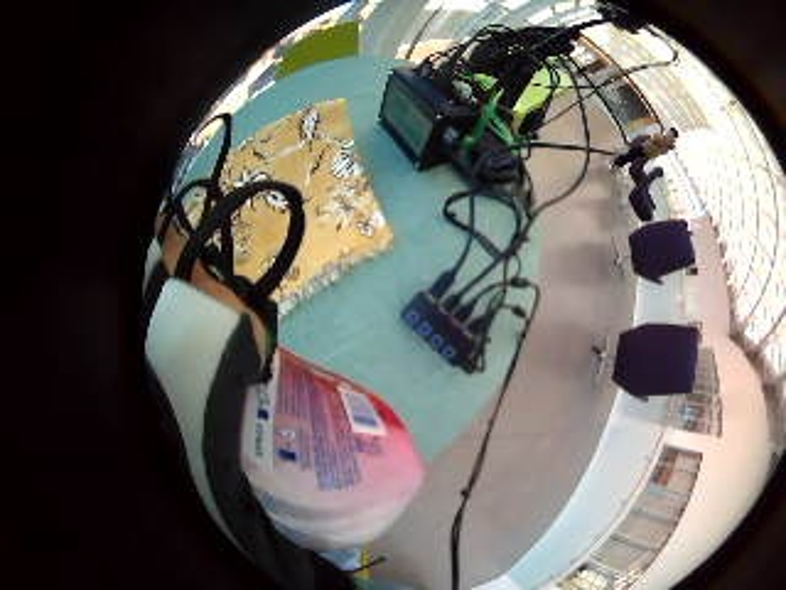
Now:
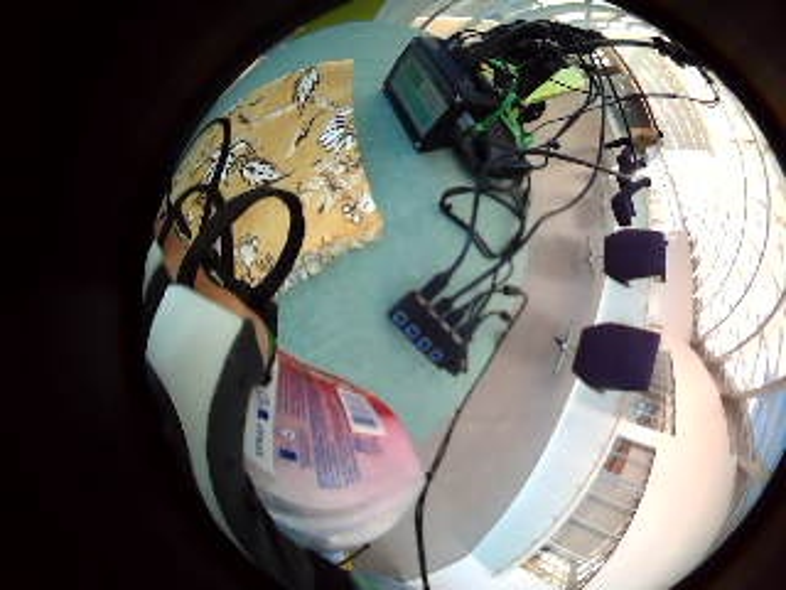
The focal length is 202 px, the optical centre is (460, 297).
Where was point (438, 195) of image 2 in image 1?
[441, 206]
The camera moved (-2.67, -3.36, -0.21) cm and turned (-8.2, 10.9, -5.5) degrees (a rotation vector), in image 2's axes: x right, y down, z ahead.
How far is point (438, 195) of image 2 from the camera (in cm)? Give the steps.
Same point in image 1: (441, 206)
Lens distortion: too large to triangulate
Depth ≈ 23.7 cm
